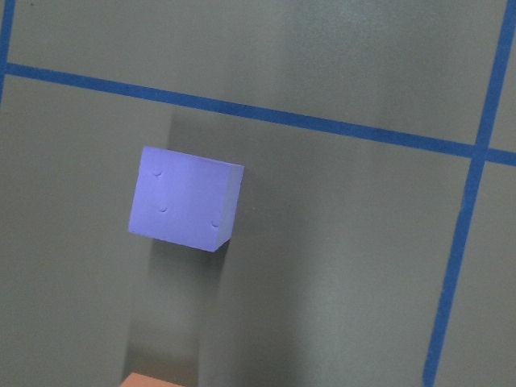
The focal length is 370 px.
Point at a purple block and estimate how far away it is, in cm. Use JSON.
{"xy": [185, 197], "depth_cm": 24.7}
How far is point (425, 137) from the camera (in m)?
0.28
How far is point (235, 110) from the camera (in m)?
0.30
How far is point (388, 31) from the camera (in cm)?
28.2
